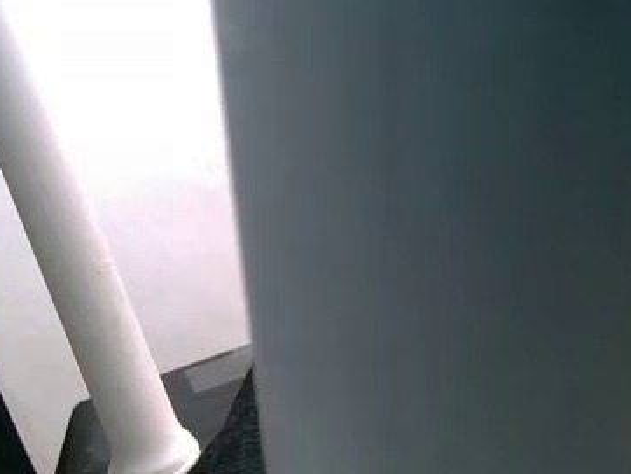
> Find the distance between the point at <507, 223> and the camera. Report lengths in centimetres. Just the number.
4.3
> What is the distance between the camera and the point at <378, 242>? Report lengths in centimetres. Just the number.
4.8
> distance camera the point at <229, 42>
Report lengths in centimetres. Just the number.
5.2
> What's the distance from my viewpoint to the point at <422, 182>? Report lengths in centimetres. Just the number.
4.5
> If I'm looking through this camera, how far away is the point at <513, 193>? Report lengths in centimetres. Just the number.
4.2
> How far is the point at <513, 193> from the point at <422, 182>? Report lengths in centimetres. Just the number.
0.6
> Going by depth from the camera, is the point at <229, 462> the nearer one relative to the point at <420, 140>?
No.
